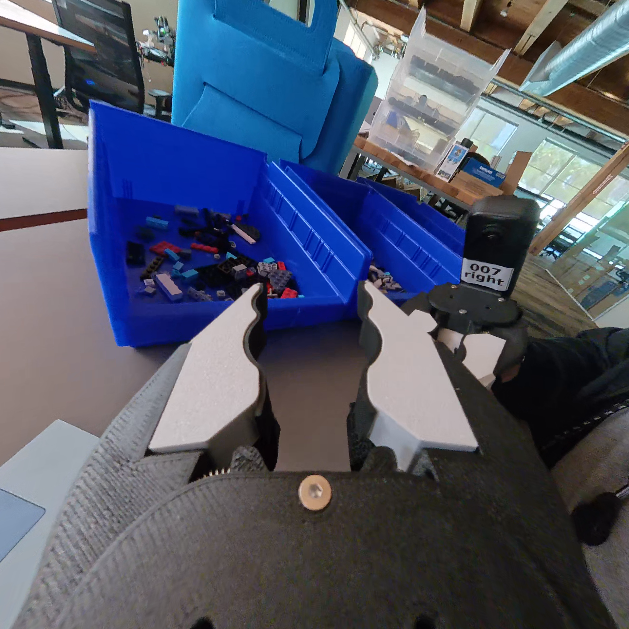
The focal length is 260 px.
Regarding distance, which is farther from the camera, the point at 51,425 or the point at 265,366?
the point at 265,366

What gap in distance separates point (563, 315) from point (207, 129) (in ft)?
17.410

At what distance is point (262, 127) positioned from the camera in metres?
0.452

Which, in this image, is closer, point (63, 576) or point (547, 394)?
point (63, 576)

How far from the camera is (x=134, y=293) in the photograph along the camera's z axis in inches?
9.75

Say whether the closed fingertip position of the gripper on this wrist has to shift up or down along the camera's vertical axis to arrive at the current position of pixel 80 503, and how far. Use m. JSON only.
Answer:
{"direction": "down", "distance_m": 0.054}

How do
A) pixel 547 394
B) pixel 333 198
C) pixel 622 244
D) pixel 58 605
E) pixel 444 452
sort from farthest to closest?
pixel 622 244, pixel 333 198, pixel 547 394, pixel 444 452, pixel 58 605

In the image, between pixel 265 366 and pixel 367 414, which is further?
pixel 265 366

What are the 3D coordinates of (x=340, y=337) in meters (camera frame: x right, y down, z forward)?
(0.032, 0.028, 0.321)

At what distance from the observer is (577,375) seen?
0.335 m

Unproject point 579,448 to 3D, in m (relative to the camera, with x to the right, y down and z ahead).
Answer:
(0.295, 0.149, 0.294)

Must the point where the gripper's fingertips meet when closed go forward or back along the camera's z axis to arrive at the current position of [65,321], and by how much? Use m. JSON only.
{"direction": "forward", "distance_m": 0.054}

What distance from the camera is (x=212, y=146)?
1.209 ft

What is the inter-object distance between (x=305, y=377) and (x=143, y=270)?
201mm

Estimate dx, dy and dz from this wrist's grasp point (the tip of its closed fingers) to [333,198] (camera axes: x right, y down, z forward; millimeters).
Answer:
(37, -212, 367)

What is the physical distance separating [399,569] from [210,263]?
0.331 metres

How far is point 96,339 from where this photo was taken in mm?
205

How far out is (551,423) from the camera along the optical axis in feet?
1.092

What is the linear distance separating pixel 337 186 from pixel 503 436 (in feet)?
1.705

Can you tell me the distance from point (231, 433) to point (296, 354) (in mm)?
209

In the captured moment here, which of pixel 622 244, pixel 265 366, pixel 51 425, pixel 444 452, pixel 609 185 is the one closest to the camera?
pixel 444 452

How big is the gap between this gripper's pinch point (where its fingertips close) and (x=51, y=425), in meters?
0.176

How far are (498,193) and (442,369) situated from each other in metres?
1.602

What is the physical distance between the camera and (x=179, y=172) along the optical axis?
14.48 inches

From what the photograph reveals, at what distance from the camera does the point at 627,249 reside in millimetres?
4334

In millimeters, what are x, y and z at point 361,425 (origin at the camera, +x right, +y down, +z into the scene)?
(14, 33, 79)

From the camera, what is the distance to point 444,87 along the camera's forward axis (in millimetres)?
1276
